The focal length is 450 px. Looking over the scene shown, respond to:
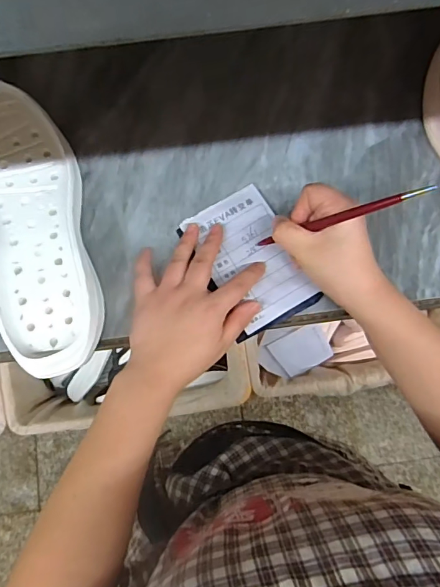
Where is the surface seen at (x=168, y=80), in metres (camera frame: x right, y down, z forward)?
(-0.053, -0.218, 0.476)

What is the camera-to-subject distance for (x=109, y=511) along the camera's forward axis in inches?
12.50

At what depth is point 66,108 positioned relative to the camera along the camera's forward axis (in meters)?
0.47

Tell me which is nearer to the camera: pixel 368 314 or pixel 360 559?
pixel 360 559

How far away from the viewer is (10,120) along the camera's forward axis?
44.2 centimetres

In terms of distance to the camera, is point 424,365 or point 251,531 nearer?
point 251,531

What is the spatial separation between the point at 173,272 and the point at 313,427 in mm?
1062

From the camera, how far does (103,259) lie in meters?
0.43

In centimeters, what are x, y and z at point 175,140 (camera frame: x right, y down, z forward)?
(-4.6, -15.4, 46.5)

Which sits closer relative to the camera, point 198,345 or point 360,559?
point 360,559

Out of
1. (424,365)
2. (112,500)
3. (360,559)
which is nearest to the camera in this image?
(360,559)

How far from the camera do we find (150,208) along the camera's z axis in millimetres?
447

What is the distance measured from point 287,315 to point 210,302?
8.0 centimetres

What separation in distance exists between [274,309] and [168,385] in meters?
0.12

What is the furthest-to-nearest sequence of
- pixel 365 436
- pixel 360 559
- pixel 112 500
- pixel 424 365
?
pixel 365 436 → pixel 424 365 → pixel 112 500 → pixel 360 559

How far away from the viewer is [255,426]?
537mm

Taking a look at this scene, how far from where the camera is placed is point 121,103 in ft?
1.55

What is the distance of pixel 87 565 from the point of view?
29.7 centimetres

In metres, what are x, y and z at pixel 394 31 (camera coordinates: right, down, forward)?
(0.185, -0.278, 0.508)

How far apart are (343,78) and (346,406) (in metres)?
1.05

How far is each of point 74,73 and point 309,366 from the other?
704 millimetres

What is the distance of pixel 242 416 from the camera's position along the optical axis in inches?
52.81

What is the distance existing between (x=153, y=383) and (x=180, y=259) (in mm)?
119
